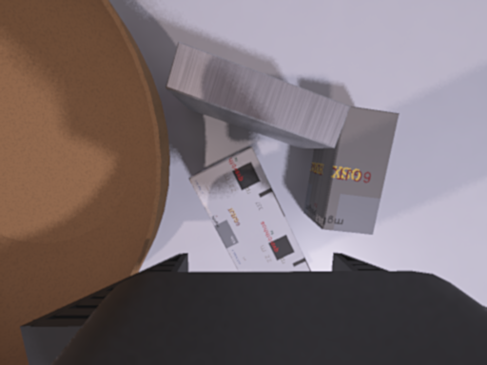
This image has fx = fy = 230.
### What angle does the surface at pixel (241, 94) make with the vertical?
~90 deg

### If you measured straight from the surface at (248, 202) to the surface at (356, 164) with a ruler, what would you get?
~3 inches

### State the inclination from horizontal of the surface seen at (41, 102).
~0 deg

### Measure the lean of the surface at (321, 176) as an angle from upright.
~0 deg

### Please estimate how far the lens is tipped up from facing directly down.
~9 deg

